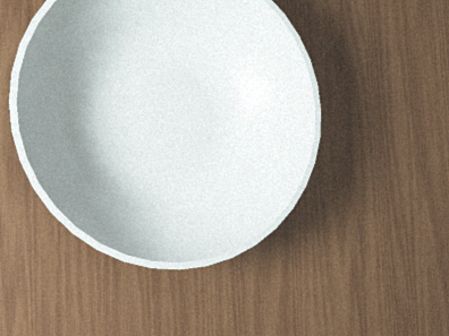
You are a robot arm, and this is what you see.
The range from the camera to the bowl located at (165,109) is 34.6 centimeters.
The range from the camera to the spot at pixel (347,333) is 37.3 centimeters.
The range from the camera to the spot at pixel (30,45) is 29.3 centimeters.
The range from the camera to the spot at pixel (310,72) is 33.7 centimeters.
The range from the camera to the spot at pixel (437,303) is 39.5 centimeters.
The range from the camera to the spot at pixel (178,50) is 35.1 centimeters.
